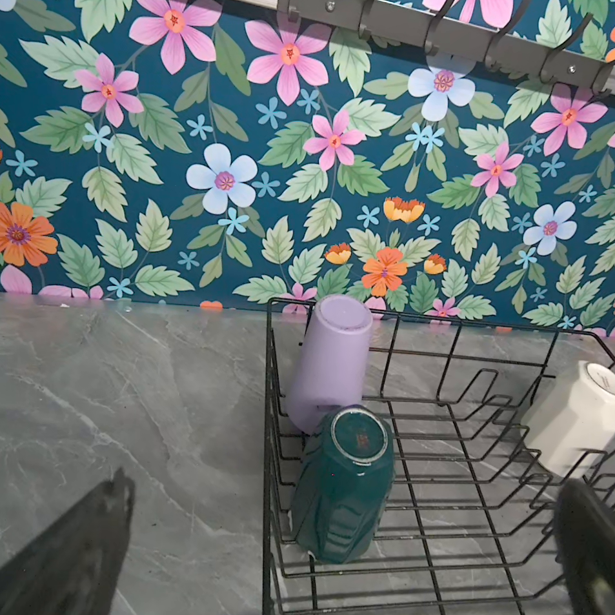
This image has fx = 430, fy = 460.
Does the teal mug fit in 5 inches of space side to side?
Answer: Yes.
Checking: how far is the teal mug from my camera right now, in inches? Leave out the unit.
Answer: 13.0
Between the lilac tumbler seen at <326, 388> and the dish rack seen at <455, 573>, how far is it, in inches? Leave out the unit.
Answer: 8.0
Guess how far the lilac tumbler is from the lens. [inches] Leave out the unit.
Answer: 17.3
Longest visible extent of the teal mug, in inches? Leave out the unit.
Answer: 5.1
